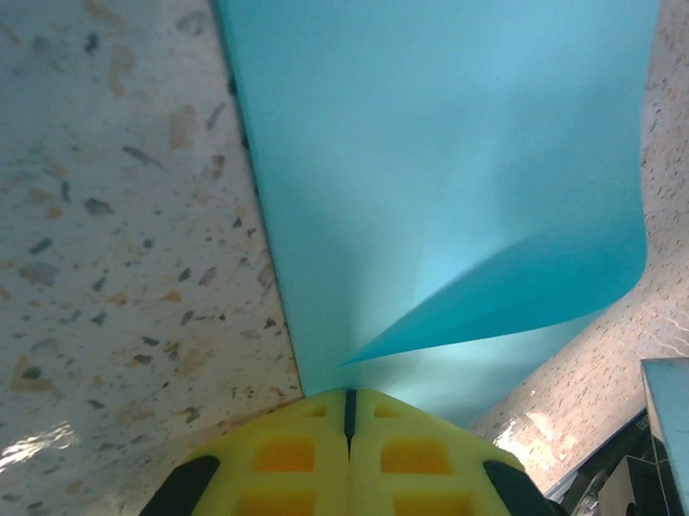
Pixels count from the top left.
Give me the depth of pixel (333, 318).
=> About 7.9 centimetres.
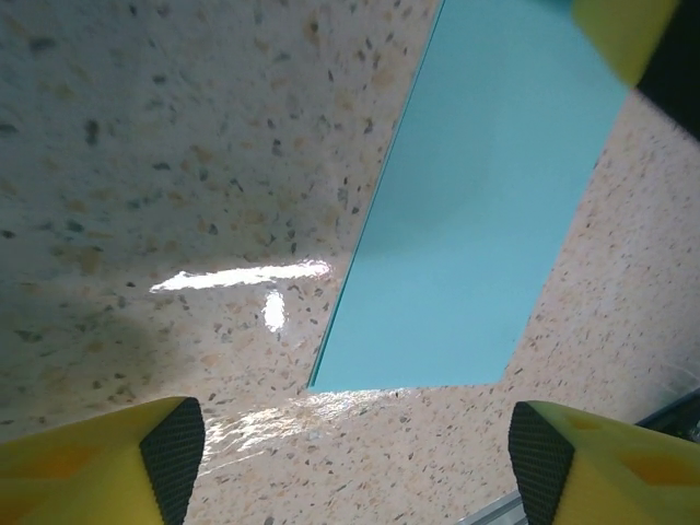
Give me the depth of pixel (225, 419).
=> About 11.6 centimetres.
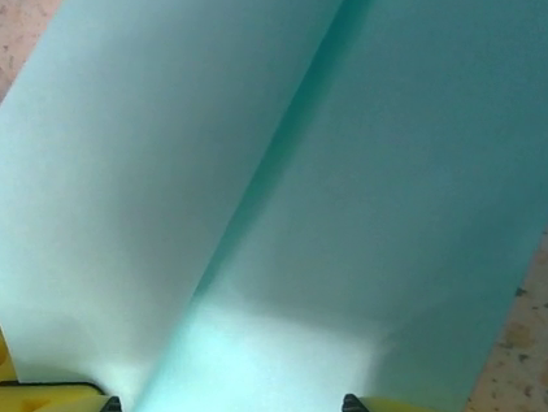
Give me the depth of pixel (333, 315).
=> About 9.7 centimetres.
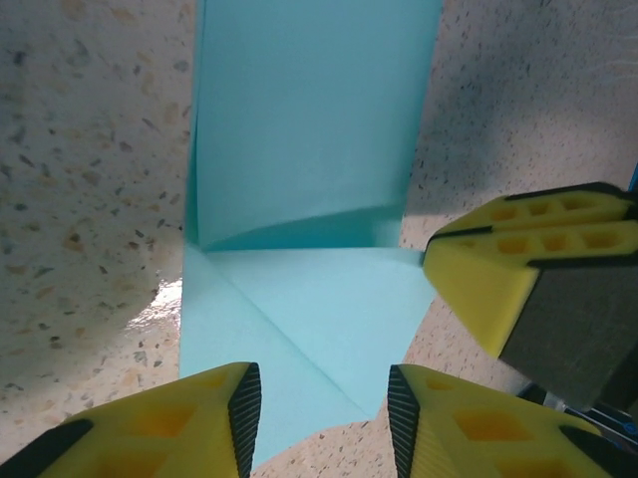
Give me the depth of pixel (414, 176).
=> About 16.8 centimetres.
